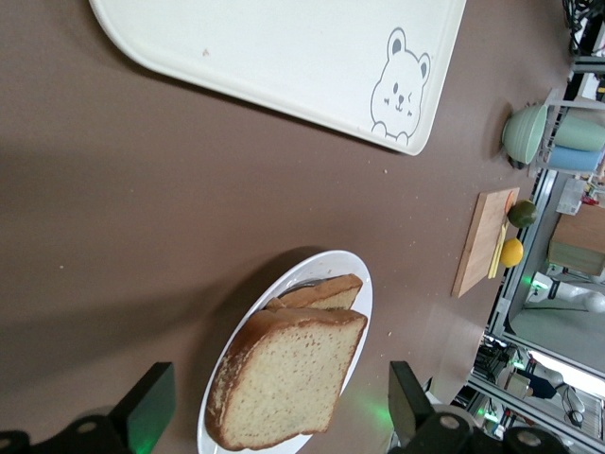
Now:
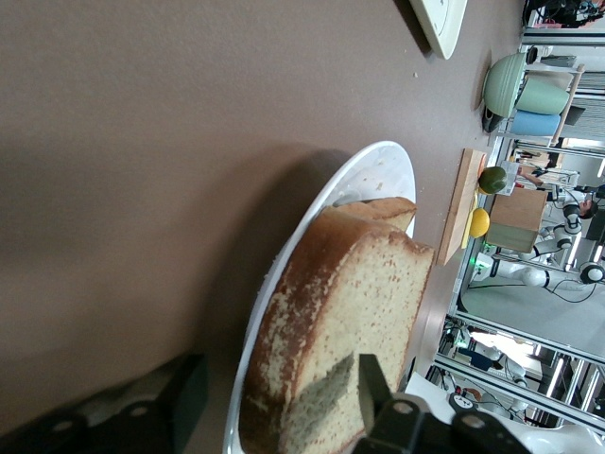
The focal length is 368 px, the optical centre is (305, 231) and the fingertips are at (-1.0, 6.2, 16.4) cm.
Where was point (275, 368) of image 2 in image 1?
[218, 395]
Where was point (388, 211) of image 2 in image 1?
[330, 291]
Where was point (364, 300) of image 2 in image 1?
[282, 359]
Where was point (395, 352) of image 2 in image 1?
[327, 386]
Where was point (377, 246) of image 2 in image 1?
[287, 332]
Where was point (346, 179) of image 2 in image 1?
[289, 279]
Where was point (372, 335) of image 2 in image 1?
[297, 377]
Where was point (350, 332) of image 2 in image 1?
[272, 377]
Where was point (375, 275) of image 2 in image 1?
[290, 346]
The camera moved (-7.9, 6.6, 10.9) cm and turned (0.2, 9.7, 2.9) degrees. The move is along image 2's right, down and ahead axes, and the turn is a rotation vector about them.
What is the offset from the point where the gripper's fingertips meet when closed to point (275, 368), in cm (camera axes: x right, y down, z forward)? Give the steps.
Match in image 1: (218, 395)
Lens distortion: small
Corrected for the turn = (218, 395) rotated by (-0.2, -9.7, -2.9) degrees = (158, 412)
Parallax in x = 158 - 275 = -117 px
Pixels from centre = 158 - 305 = -147 px
Depth = (focal length · move right - pixels from centre · move ahead) / parallax = (368 · (-7.9) - (-147) · 10.9) / (-117) = (-2907.2 - (-1602.3)) / (-117) = -1304.9 / (-117) = 11.2 cm
Right of the camera = (x - centre x) · depth / focal length = (275 - 305) · 11.2 / 368 = -0.9 cm
Down from the camera = (y - centre y) · depth / focal length = (368 - 231) · 11.2 / 368 = 4.2 cm
Offset = (right, down, depth) - fingertips = (-0.9, 4.2, 11.2) - (-1.0, 6.2, 16.4) = (0.1, -2.0, -5.2) cm
Between the fingers? no
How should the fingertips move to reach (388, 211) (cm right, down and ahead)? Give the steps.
Match in image 1: (330, 291)
Lens distortion: small
Corrected for the turn = (330, 291) rotated by (-0.2, -9.7, -2.9) degrees = (271, 293)
Parallax in x = 271 - 388 = -117 px
Pixels from centre = 271 - 305 = -34 px
Depth = (focal length · move right - pixels from centre · move ahead) / parallax = (368 · (-7.9) - (-34) · 10.9) / (-117) = (-2907.2 - (-370.6)) / (-117) = -2536.6 / (-117) = 21.7 cm
Right of the camera = (x - centre x) · depth / focal length = (388 - 305) · 21.7 / 368 = 4.9 cm
Down from the camera = (y - centre y) · depth / focal length = (211 - 231) · 21.7 / 368 = -1.2 cm
Offset = (right, down, depth) - fingertips = (4.9, -1.2, 21.7) - (-1.0, 6.2, 16.4) = (5.9, -7.4, 5.3) cm
Between the fingers? no
